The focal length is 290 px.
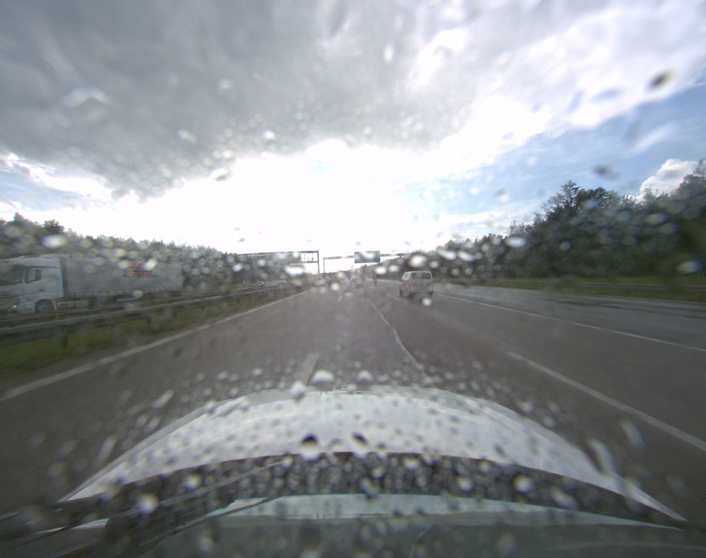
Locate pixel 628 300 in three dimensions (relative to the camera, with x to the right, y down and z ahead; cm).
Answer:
(1423, 107, 1567)

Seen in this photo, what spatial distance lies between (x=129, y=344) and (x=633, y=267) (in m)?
41.9

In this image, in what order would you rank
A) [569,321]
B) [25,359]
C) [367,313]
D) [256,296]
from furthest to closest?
[256,296], [367,313], [569,321], [25,359]

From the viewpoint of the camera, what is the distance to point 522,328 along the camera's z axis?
823cm

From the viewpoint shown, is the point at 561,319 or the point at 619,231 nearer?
the point at 561,319

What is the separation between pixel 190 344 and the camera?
22.0 feet

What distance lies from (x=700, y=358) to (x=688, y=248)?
16.9 metres

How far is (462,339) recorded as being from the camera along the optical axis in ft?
22.6

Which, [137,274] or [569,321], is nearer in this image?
[569,321]

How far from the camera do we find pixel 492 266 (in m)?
68.0

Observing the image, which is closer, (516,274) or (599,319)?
(599,319)

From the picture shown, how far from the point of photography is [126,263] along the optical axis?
24.6m

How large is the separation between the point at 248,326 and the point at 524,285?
30154mm

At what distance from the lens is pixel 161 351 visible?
20.2 ft

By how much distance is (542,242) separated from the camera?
142ft

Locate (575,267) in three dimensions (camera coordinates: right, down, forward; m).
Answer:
(27.95, -1.43, 37.89)

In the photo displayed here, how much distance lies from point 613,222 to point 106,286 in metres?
58.3

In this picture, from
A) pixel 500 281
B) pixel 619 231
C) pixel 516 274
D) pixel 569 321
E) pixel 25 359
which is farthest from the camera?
pixel 516 274

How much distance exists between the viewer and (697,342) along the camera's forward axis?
6.32 metres

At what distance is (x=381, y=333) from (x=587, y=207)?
155 feet

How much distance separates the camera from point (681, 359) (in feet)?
17.0

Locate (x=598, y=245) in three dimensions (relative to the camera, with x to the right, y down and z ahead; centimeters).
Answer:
(3165, -422, 3890)

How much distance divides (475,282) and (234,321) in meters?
39.9
